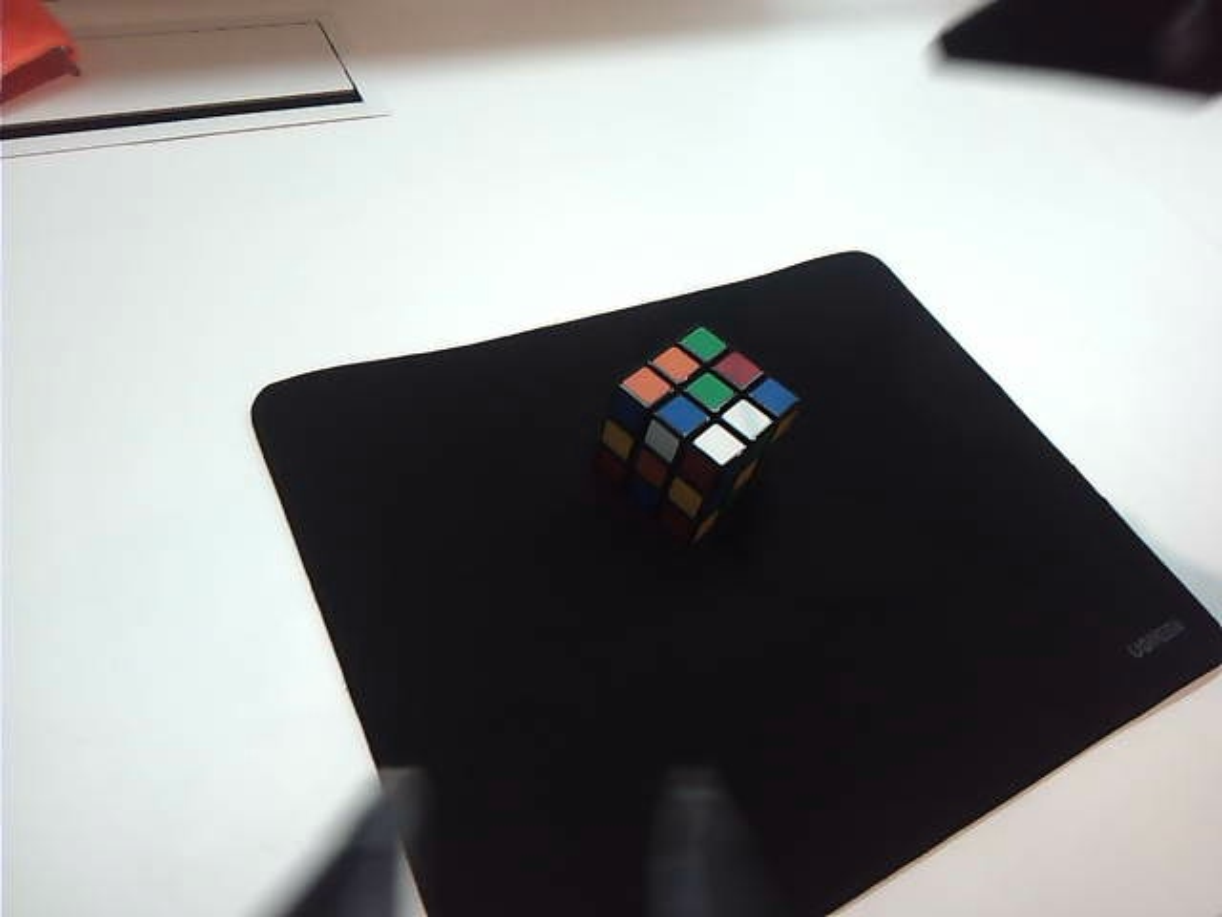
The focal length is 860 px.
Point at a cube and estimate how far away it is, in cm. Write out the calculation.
Location: (694, 415)
Endpoints: (631, 501), (745, 355)
Span in pixels = √((745 − 631)² + (501 − 355)²) = 185 px
Real span ≈ 8.0 cm
Distance from the camera = focal length × real span ÷ span in pixels = 860 × 8.0 ÷ 185 = 37.2 cm
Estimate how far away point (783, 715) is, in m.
0.34
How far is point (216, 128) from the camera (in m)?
0.48
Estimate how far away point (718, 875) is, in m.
0.08
